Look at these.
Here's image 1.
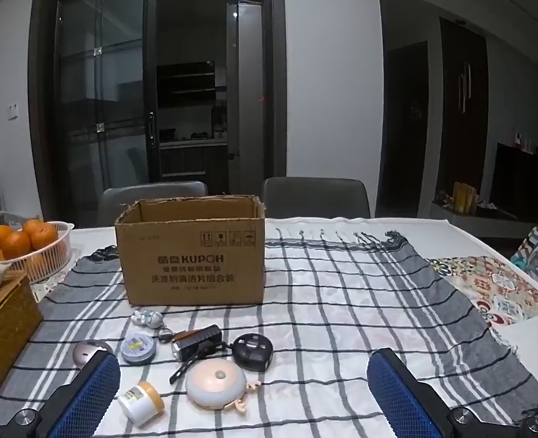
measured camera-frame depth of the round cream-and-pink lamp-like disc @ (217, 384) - 0.9 feet
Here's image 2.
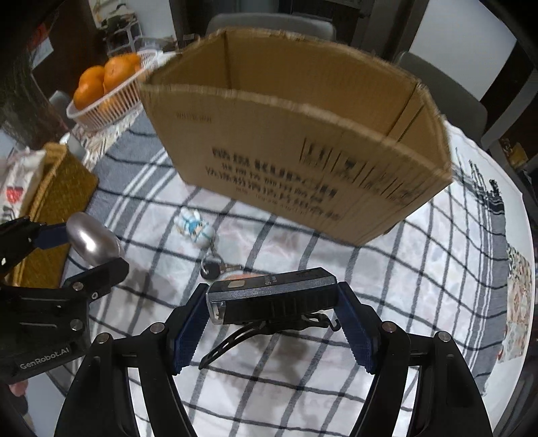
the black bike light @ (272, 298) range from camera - 0.4 feet
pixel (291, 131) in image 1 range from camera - 5.4 feet
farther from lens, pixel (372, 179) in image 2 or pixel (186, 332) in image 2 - Pixel (372, 179) in image 2
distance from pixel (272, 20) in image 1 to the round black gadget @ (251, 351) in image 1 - 5.6 feet
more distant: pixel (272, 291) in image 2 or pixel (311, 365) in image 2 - Pixel (311, 365) in image 2
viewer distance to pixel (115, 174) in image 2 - 0.8 feet
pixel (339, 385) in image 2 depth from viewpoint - 0.6 feet
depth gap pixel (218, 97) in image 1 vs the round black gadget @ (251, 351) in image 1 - 10.7 feet
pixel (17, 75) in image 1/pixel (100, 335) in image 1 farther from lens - Pixel (17, 75) in image 1
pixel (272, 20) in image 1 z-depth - 4.8 feet
